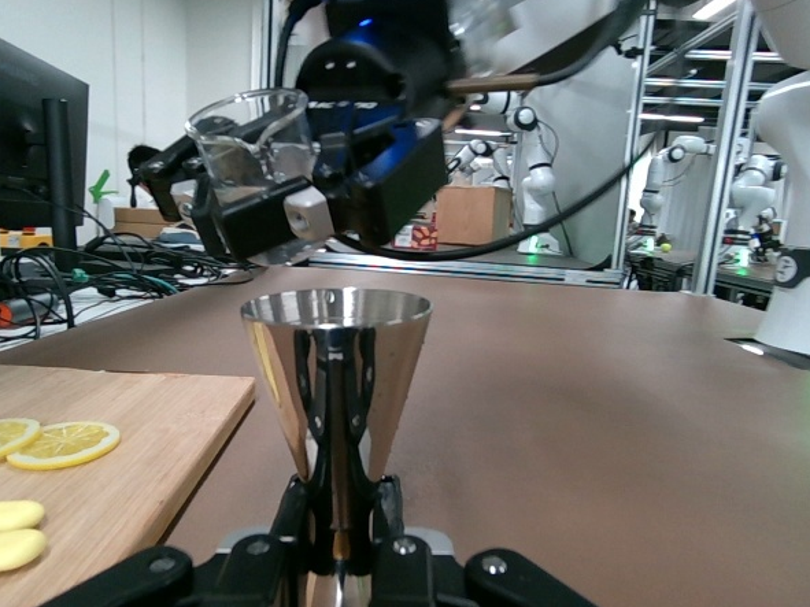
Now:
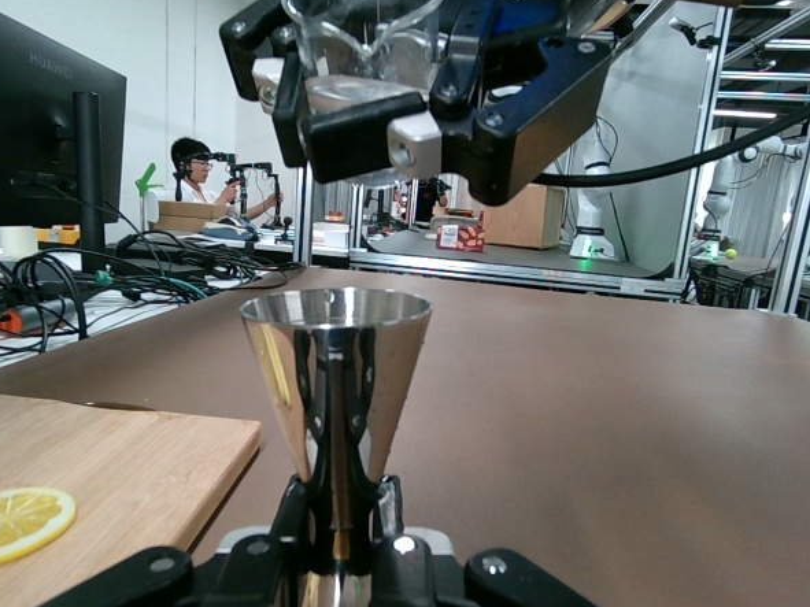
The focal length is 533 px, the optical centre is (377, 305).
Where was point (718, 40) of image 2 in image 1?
[641, 51]
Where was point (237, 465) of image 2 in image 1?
[241, 407]
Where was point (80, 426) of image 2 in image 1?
[100, 385]
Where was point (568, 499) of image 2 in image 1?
[510, 424]
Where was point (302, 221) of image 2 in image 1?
hidden
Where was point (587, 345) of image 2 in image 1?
[530, 322]
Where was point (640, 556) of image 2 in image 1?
[564, 455]
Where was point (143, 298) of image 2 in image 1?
[118, 294]
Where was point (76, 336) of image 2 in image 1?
[64, 325]
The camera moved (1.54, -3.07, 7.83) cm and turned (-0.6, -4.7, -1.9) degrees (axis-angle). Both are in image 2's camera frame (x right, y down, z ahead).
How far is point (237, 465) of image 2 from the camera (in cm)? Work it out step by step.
Same point in image 1: (241, 407)
Lens distortion: small
Without the rotation = (241, 407) rotated by (0.6, 4.7, 1.9) degrees = (284, 396)
Shift in y = 396 − 465 = -69 px
Pixels from centre = 396 − 305 = 91 px
Depth = (focal length × move down − pixels from centre × move ahead) / shift = (533 × (-3.07) − 91 × 7.83) / (-69) = (-1636.31 − 712.53) / (-69) = -2348.84 / (-69) = 34.0 cm
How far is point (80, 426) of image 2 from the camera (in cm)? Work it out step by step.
Same point in image 1: (100, 385)
Lens distortion: small
Without the rotation = (100, 385) rotated by (0.6, 4.7, 1.9) degrees = (151, 368)
Shift in x = 151 − 80 = 71 px
Pixels from centre = 151 − 377 = -226 px
Depth = (focal length × move right − pixels from centre × move ahead) / shift = (533 × 1.54 − (-226) × 7.83) / 71 = (820.82 − (-1769.58)) / 71 = 2590.4 / 71 = 36.5 cm
